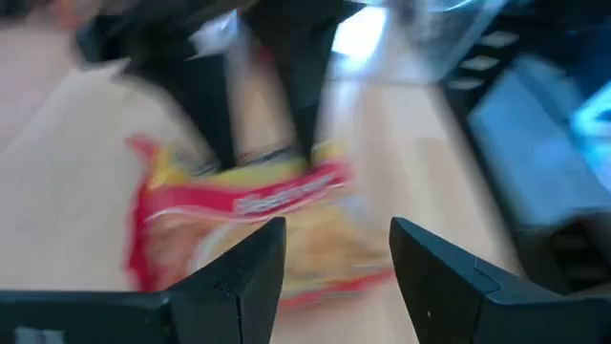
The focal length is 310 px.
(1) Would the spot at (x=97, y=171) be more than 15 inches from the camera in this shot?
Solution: No
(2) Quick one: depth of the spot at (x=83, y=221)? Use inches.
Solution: 6.9 inches
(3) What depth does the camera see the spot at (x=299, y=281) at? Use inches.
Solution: 6.3 inches
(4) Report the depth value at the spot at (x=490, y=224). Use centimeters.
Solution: 23.4 centimeters
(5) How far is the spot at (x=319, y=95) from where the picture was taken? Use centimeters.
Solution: 15.4 centimeters
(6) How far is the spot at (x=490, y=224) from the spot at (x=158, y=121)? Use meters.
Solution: 0.266 meters
